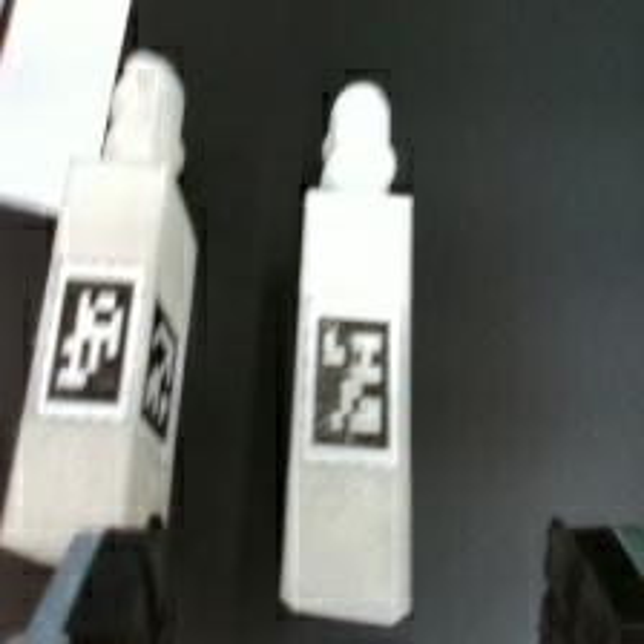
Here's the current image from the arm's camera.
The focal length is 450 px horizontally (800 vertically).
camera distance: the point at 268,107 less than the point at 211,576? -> no
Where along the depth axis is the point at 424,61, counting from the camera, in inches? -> 6.9 inches
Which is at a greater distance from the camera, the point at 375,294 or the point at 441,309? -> the point at 441,309
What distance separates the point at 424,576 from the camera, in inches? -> 5.3 inches
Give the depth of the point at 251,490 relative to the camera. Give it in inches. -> 5.6 inches
